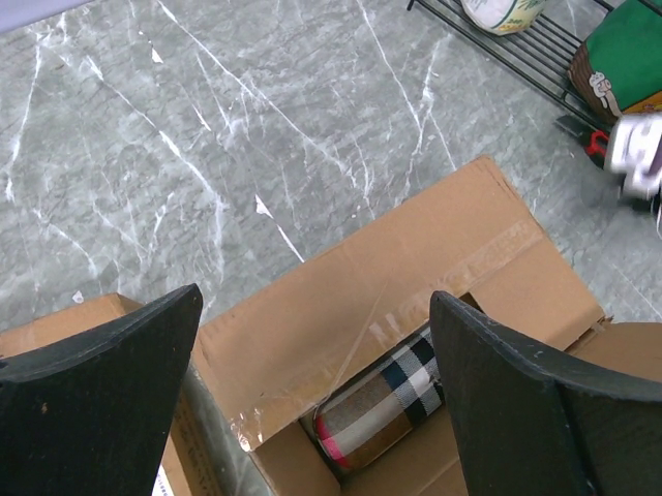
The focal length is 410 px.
> Compare the depth of the spot at (513,95) and the spot at (31,384). Which is farther?
the spot at (513,95)
> How big is the depth gap between the spot at (39,206) and the spot at (487,310)?
6.4 centimetres
> At what distance from the camera does the spot at (598,172) appear?
47.4 centimetres
> How far is the spot at (487,310) to the spot at (513,95)?
31.5 centimetres
> Looking at this photo, what's the depth of the spot at (601,337)?
28.8 centimetres
> Any idea how far the spot at (601,337) is from the spot at (624,17)?
35.0 centimetres
> Given 20 centimetres, is the spot at (624,17) nearer the camera than that? (Y/N)
N
